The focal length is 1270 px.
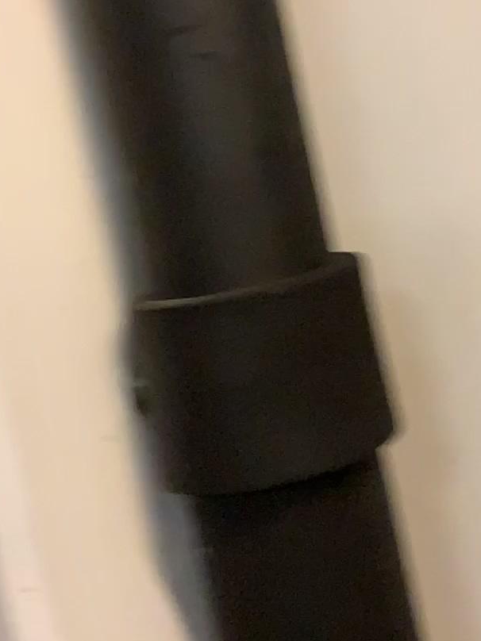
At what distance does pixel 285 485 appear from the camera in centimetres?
96

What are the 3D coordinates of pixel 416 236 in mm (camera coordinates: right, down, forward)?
(162, -78, 1170)

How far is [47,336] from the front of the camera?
38.0 inches

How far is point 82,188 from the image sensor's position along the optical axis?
3.35 ft

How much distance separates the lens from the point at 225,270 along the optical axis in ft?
3.08

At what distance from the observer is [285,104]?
952mm

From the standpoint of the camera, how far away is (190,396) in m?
0.95

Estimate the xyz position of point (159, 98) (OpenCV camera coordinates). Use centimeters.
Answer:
(-6, -16, 92)

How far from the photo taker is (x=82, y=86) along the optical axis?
1.00 metres

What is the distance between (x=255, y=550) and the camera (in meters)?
0.97

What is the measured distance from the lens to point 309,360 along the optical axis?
0.94m
